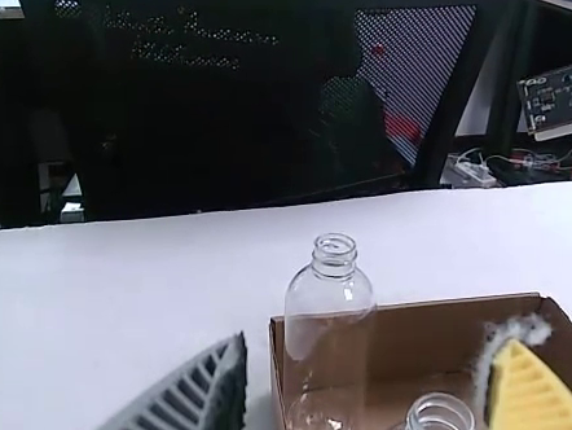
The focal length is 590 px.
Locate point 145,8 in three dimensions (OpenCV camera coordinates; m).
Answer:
(-0.134, -0.197, 0.563)

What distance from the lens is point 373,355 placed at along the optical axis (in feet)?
1.202

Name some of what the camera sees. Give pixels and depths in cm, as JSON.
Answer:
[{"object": "chair", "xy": [255, 70], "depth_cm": 61.3}]

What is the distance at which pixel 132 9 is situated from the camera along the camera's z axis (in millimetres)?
563

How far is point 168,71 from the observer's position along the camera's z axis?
23.61 inches

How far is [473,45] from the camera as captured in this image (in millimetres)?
627

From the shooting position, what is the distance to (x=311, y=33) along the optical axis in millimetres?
598

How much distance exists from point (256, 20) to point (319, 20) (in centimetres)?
6.3

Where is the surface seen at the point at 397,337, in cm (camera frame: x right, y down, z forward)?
(6.9, 7.5, 36.1)

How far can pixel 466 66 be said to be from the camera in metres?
0.640

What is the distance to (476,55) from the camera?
633mm

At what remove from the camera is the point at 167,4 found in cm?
56.2
